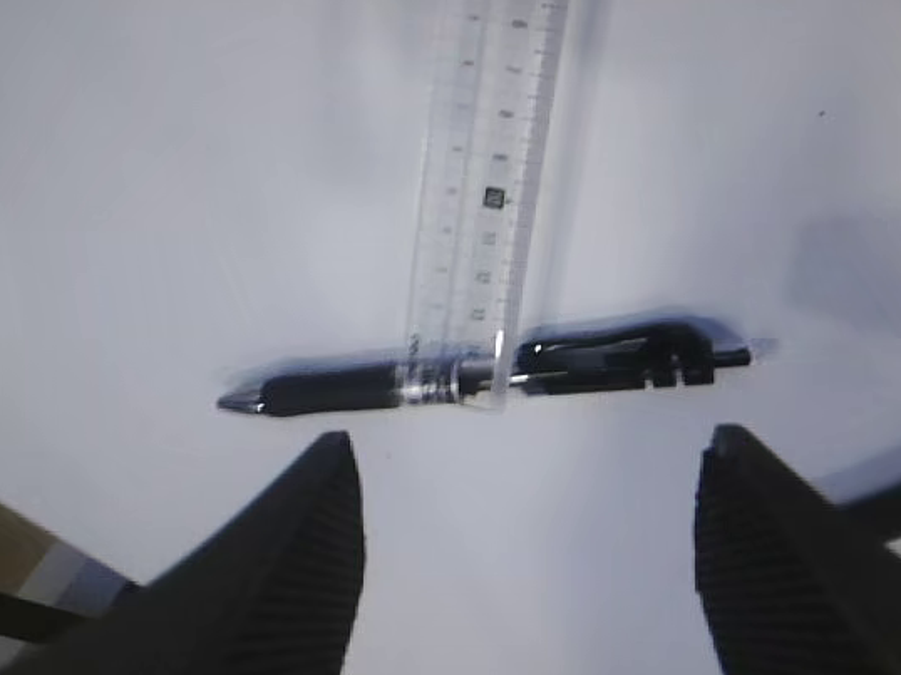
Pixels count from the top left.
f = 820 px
What's the left-right and up-down distance between where the gripper is pointing and the ruler at pixel x=496, y=144?
=> 0.5 cm to the left, 1.9 cm up.
How far does the hand need to go straight ahead to be even with the black pen at pixel x=570, y=370?
=> 8.0 cm.
Is it a move to the right to line the TCP up with the black pen at pixel x=570, y=370? (Y/N)
=> Y.
How much does the wrist need to advance for the fingertips to be even with the ruler at pixel x=496, y=144?
=> 10.1 cm.
